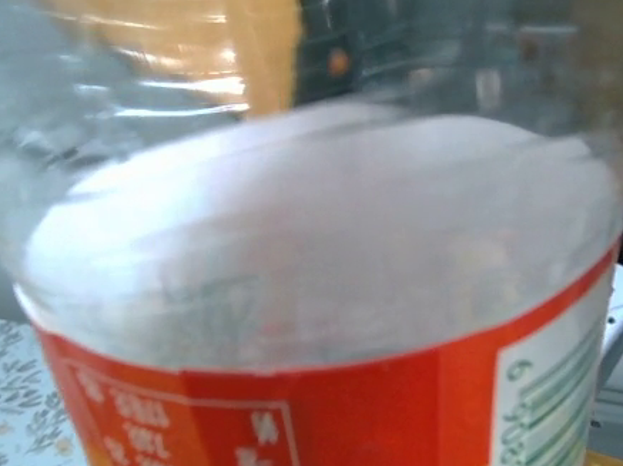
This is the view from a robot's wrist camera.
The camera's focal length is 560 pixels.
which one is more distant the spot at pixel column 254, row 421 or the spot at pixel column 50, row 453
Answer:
the spot at pixel column 50, row 453
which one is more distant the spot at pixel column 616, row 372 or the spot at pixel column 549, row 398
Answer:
the spot at pixel column 616, row 372
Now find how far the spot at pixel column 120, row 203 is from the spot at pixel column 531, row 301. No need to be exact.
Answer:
approximately 0.04 m
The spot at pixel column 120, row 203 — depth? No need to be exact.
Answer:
approximately 0.05 m
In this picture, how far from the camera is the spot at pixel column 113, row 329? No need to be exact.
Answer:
approximately 0.05 m
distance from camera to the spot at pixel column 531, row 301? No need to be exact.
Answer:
approximately 0.05 m
